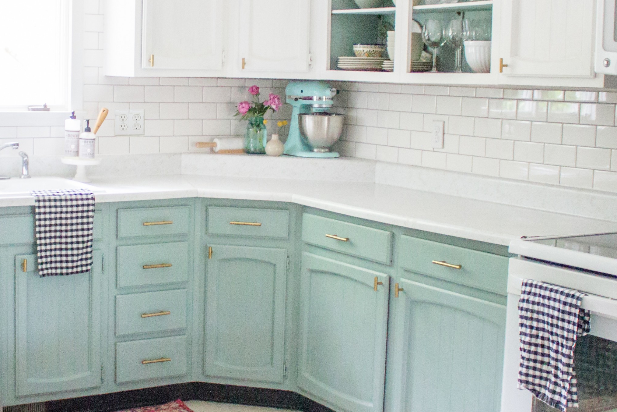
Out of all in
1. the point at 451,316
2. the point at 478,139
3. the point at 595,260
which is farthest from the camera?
the point at 478,139

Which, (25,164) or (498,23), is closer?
(498,23)

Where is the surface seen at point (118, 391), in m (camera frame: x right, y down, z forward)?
(-0.78, 0.76, 4.15)

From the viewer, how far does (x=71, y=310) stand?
3968 mm

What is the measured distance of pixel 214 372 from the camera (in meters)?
4.28

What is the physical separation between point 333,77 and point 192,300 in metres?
1.14

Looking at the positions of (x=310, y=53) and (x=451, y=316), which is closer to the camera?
(x=451, y=316)

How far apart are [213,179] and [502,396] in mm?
1827

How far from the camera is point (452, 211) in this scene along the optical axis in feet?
12.2

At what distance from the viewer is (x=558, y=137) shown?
382 centimetres

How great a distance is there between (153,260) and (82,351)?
462mm

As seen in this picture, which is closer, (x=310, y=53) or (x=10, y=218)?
(x=10, y=218)

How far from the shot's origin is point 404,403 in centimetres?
367

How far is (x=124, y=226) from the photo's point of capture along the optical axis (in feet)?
13.3

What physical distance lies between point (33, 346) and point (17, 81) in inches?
49.4

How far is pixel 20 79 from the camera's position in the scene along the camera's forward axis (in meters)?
4.44

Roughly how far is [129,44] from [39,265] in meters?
1.11

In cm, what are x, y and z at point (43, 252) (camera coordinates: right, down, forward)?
(-101, 18, 382)

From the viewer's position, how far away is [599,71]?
10.6 ft

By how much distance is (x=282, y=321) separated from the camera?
420cm

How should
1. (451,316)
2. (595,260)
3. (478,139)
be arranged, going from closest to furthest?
(595,260) → (451,316) → (478,139)

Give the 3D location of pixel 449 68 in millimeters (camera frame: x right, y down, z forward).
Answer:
(548, -540, 4056)

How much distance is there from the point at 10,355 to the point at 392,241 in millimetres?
1521
